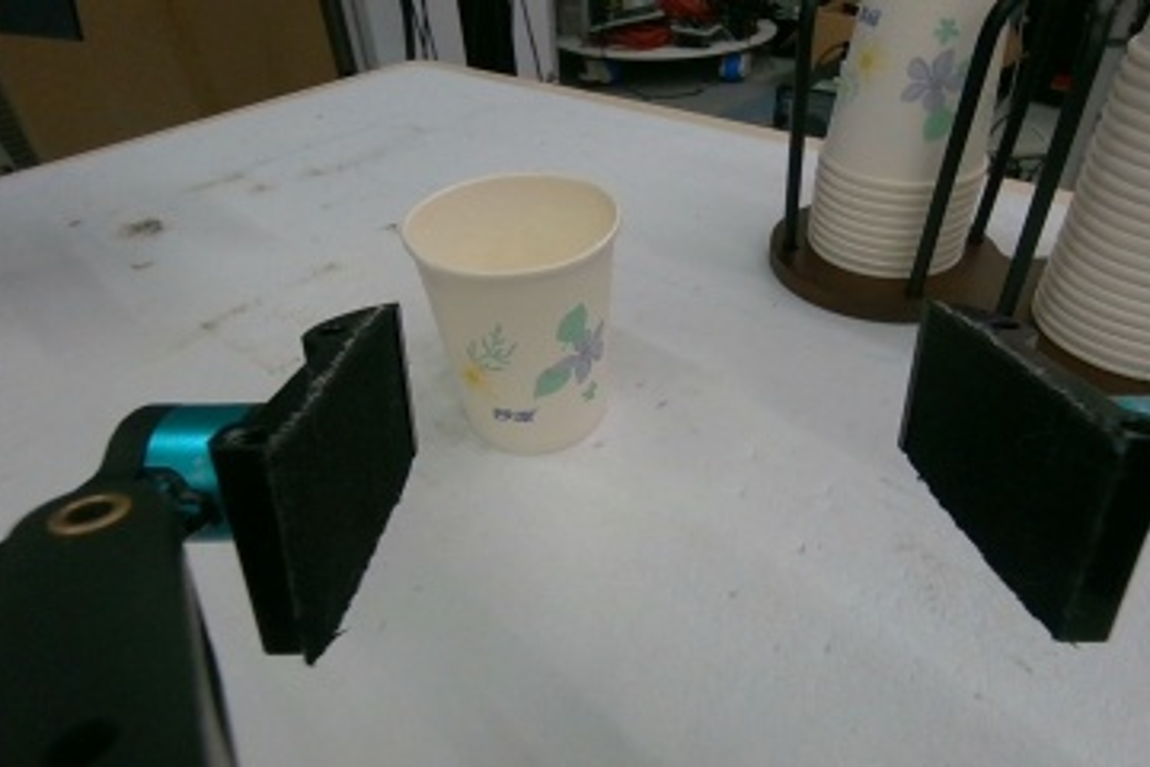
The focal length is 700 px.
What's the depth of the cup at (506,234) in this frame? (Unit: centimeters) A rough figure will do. It's 26 centimeters away.
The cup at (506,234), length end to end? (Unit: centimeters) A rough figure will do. About 10 centimeters.
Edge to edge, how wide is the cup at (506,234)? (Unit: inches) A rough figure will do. The cup at (506,234): about 2 inches.
